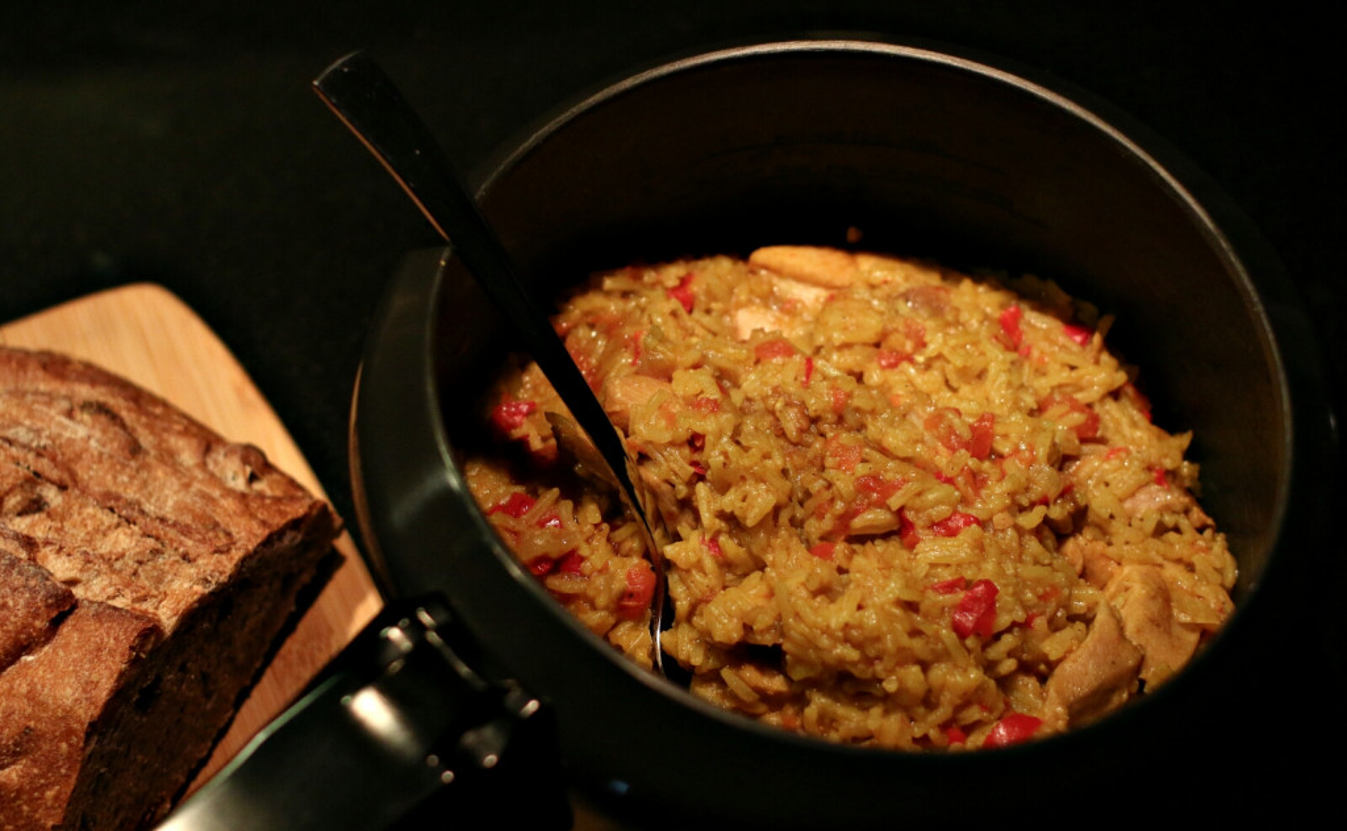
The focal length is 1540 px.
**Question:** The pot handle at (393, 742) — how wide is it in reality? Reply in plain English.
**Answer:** The pot handle at (393, 742) is roughly 0.045 metres across.

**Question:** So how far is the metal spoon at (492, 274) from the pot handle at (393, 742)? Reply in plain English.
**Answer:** Taking depth into account, the metal spoon at (492, 274) and the pot handle at (393, 742) are 0.125 metres apart.

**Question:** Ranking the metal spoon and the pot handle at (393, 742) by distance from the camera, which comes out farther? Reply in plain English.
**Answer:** Of the metal spoon and the pot handle at (393, 742), the camera is farther from the metal spoon.

